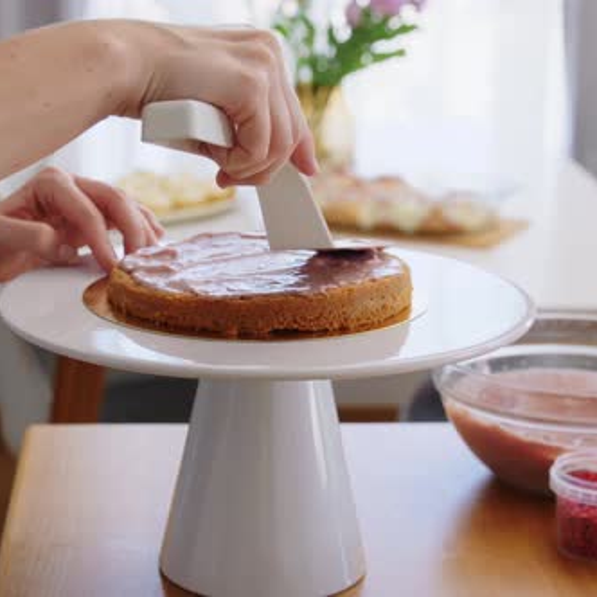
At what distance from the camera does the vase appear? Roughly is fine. Roughly 2.7 m.
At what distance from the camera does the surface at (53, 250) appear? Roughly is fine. Roughly 1.4 m.
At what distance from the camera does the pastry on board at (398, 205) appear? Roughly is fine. Roughly 2.4 m.
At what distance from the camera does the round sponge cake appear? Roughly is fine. Roughly 1.3 m.
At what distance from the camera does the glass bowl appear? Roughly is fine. Roughly 1.5 m.
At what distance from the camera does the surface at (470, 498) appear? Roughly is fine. Roughly 1.5 m.
